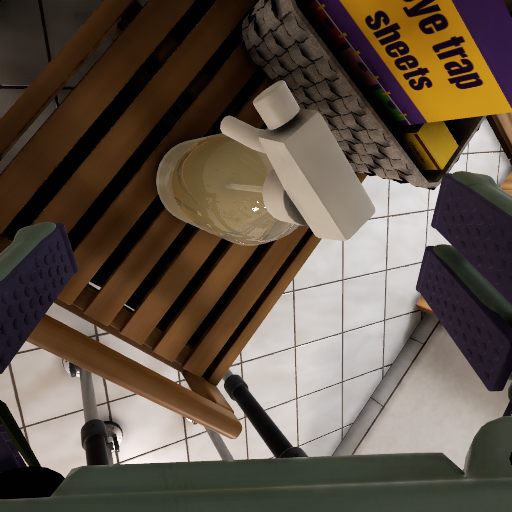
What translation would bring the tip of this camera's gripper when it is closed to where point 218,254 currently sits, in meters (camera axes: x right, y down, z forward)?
(-0.058, 0.003, 0.477)

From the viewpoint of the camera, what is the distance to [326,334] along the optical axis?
136.9 cm

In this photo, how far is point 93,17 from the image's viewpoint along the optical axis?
31.7 cm

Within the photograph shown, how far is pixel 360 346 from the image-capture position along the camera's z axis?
145.6 centimetres

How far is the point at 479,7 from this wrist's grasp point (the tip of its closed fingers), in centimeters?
22.1

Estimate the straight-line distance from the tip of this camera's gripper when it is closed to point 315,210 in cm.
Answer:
6.2

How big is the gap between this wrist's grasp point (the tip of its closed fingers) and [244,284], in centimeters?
30.2

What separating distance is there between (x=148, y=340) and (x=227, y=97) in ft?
0.855

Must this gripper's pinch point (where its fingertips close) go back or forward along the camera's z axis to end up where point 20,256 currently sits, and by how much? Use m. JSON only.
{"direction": "back", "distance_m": 0.025}

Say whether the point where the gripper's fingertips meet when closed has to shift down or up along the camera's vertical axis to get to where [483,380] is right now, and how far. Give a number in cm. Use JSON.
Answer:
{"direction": "down", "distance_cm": 3.9}

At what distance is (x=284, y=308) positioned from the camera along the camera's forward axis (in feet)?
4.150

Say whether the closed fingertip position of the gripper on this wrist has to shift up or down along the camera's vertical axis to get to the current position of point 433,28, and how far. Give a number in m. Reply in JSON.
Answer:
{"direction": "up", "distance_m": 0.139}

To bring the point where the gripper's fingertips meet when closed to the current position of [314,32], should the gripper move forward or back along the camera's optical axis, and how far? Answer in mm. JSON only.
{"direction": "forward", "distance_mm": 154}

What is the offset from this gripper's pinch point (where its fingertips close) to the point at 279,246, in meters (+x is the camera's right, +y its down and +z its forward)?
(0.029, -0.006, 0.310)

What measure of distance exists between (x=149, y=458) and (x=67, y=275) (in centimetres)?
122.2

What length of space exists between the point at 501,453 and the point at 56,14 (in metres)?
1.072

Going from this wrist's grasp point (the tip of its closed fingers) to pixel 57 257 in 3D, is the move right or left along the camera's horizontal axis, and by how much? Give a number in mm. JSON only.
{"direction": "left", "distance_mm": 60}

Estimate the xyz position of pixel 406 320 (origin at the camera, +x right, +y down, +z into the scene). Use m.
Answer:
(0.605, 0.259, 1.542)

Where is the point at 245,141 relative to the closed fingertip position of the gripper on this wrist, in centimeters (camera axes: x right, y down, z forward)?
(-0.4, -5.6, 7.3)

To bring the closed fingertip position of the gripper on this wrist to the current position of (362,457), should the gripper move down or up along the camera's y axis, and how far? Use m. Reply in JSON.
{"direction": "down", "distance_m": 0.028}
